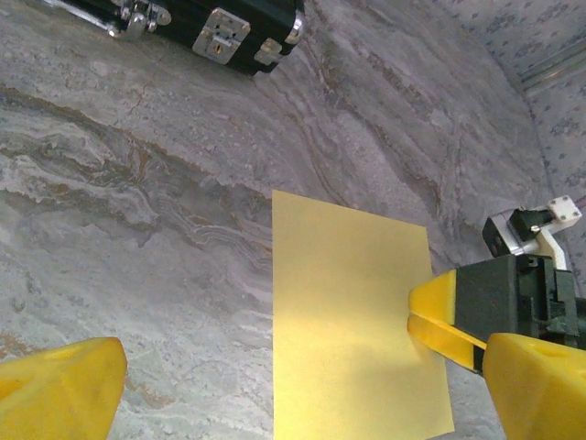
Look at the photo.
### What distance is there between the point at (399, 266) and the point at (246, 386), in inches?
7.4 inches

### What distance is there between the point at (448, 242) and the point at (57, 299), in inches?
14.7 inches

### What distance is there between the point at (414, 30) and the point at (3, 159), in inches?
20.2 inches

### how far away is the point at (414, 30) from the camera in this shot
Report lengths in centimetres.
50.7 centimetres

